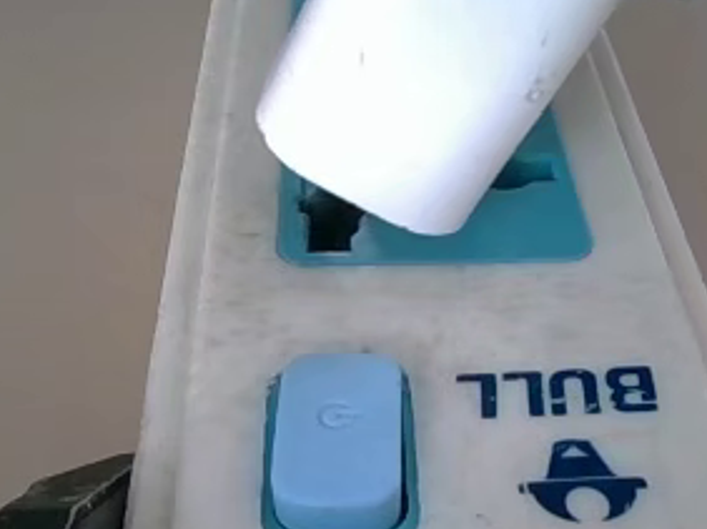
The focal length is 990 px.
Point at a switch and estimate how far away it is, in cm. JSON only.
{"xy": [339, 404], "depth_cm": 8.3}
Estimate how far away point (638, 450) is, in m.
0.08
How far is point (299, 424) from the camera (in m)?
0.08
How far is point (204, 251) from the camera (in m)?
0.10
